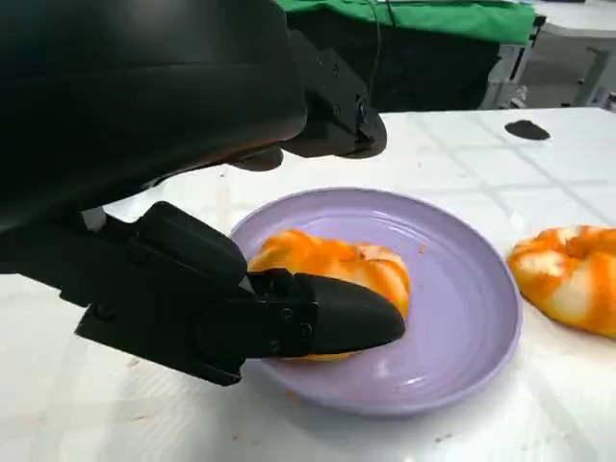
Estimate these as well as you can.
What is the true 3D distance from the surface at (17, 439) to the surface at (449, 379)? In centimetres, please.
22.6 centimetres
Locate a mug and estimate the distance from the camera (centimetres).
The camera can't see the mug from here.
